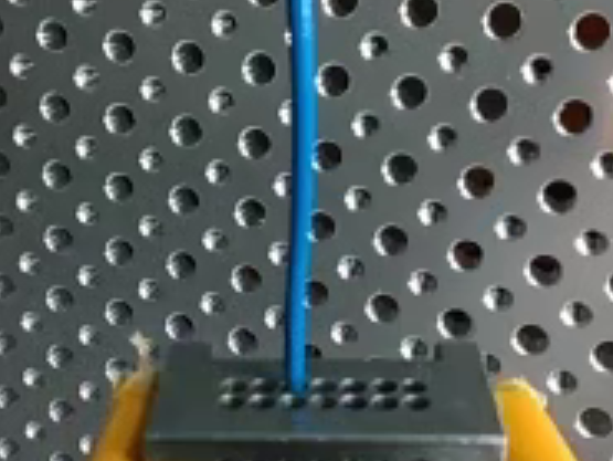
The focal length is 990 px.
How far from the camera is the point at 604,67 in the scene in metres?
0.235

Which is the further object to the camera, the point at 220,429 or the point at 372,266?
the point at 372,266

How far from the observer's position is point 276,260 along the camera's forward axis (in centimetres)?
28.0

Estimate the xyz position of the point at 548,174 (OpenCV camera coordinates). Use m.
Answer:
(0.060, -0.014, 0.247)

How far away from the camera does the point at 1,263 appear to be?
309 millimetres

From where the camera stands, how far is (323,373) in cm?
12.4

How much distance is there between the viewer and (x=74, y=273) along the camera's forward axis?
30.1cm

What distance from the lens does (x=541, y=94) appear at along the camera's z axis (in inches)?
9.51

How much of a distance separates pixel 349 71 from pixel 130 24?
0.061 metres

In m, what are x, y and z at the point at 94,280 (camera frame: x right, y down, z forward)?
(-0.065, 0.015, 0.303)

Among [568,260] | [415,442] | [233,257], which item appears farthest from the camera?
[233,257]

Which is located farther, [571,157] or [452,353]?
[571,157]

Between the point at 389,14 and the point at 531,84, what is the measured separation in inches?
1.52

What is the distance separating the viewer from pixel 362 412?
0.381ft

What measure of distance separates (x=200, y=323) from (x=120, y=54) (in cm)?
8.0

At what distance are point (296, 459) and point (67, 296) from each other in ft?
0.684

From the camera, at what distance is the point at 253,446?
113 millimetres
